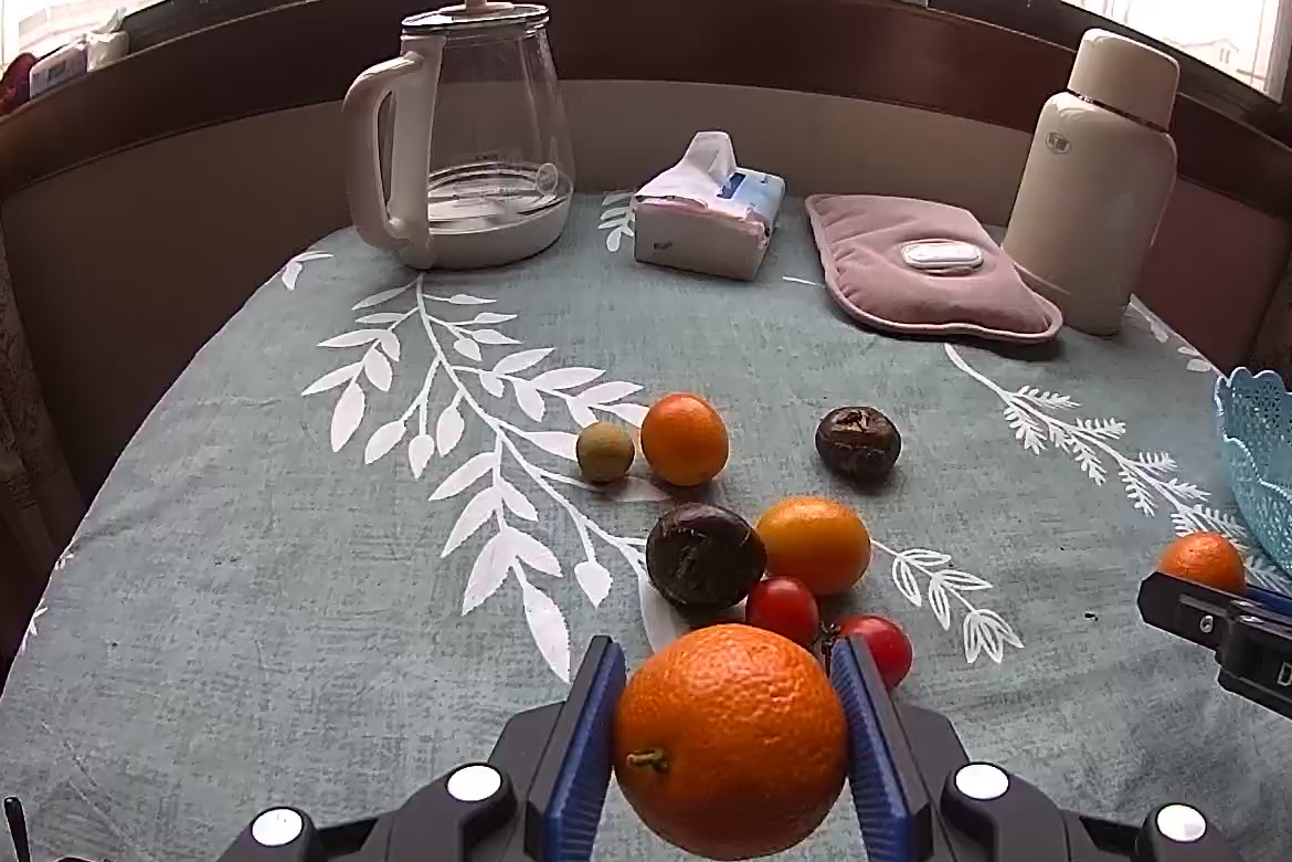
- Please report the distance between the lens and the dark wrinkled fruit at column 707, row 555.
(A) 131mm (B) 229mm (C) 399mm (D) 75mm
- B
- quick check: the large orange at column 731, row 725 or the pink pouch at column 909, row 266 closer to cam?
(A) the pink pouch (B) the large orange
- B
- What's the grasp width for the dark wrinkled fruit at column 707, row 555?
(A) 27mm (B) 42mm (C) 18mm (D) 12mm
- B
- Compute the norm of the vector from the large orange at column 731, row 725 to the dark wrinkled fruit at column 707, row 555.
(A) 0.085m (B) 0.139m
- B
